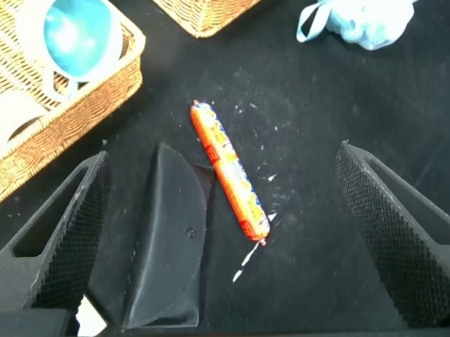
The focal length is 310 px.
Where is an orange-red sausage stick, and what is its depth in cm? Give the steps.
Pixel: (220, 151)
Endpoints: (219, 177), (242, 166)
Size in pixels = √((242 − 219)² + (177 − 166)²) = 25 px
Physical size ≈ 2.7 cm
Distance from the camera = focal length × physical size ÷ size in pixels = 310 × 2.7 ÷ 25 = 33.5 cm
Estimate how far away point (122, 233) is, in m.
0.30
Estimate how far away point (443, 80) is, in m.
0.46
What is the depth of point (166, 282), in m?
0.27
